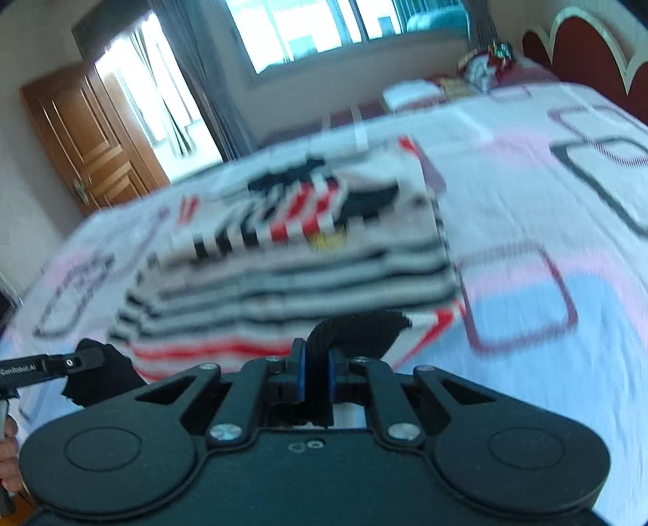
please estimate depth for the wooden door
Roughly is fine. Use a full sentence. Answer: Seen from the camera, the wooden door lies at a depth of 164 centimetres.
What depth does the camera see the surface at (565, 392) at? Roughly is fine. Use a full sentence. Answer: The surface at (565, 392) has a depth from the camera of 15 centimetres.
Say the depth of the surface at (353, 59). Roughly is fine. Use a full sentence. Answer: The distance from the camera to the surface at (353, 59) comes out to 167 centimetres.
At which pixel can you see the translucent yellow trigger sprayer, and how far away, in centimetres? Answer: I can't spot any translucent yellow trigger sprayer.
